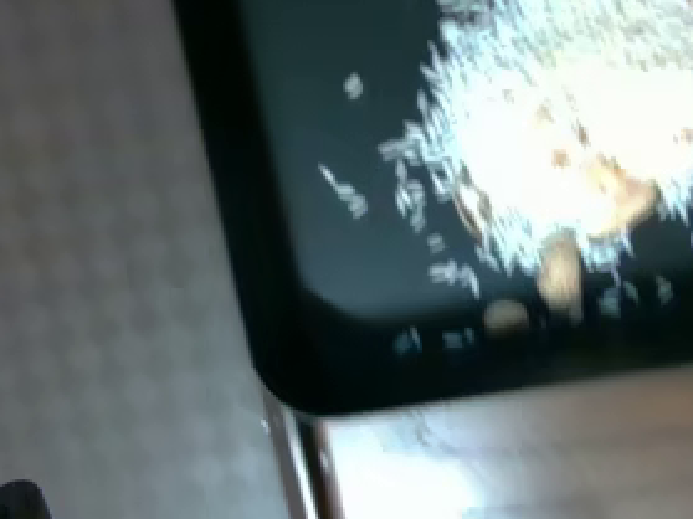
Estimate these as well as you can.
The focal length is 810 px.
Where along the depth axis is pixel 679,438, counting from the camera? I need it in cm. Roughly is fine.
about 28cm
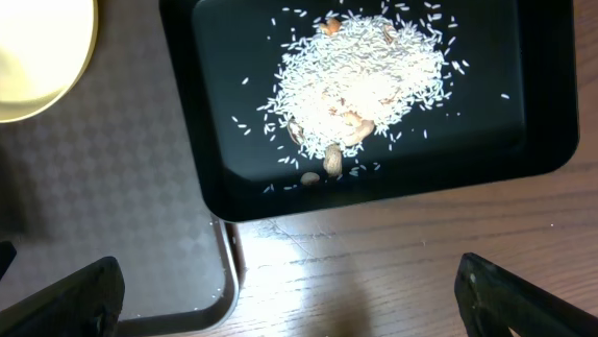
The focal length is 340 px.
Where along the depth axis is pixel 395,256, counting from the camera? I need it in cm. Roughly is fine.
about 30cm
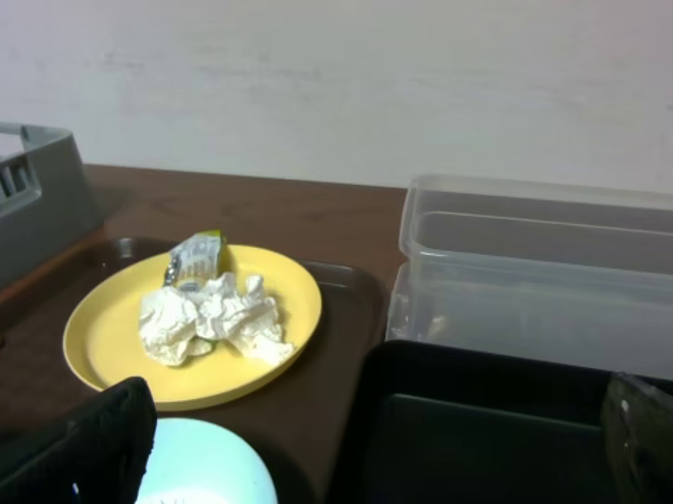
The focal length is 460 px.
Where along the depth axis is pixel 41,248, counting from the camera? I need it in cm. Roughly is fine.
about 46cm
